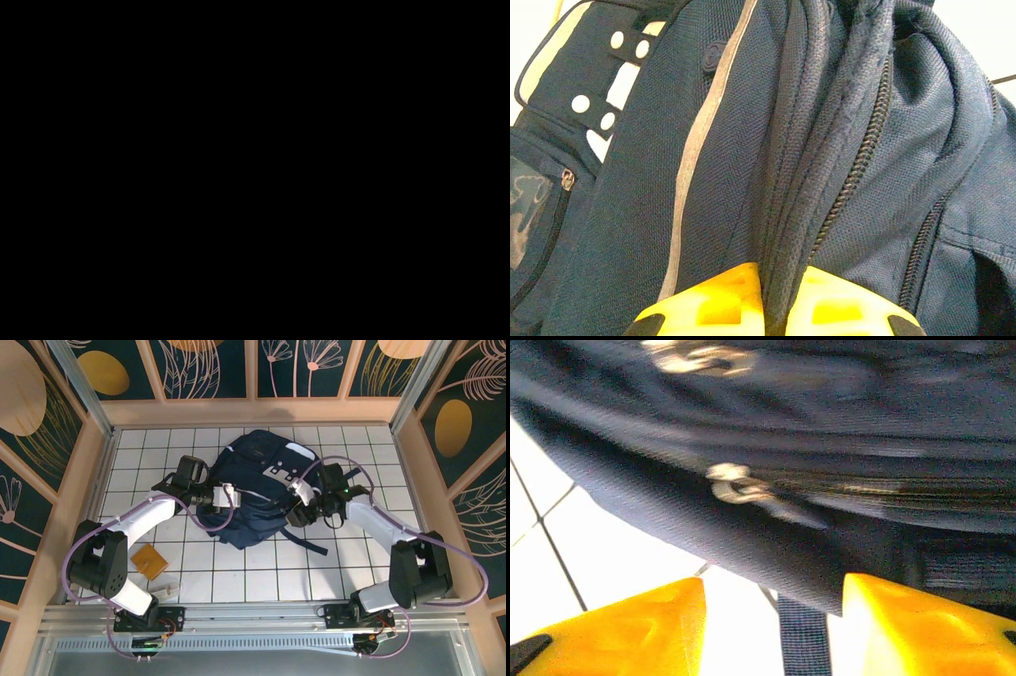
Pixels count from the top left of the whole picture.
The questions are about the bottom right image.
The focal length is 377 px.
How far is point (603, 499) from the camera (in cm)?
11.2
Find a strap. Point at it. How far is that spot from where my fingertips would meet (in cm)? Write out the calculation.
Where the fingertips would meet: at (772, 595), depth ≈ 9.3 cm
Strap: at (803, 648), depth ≈ 18.5 cm
Forward = object depth − fingertip depth = 18.5 − 9.3 = 9.2 cm
Right of the fingertips ≈ 1.7 cm
Down from the fingertips ≈ 6.0 cm
Straight-line distance = √(forward² + right² + down²) = √(9.2² + 1.7² + 6.0²) = 11.1 cm
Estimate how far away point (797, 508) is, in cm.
10.5
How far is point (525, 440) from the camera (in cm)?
27.1
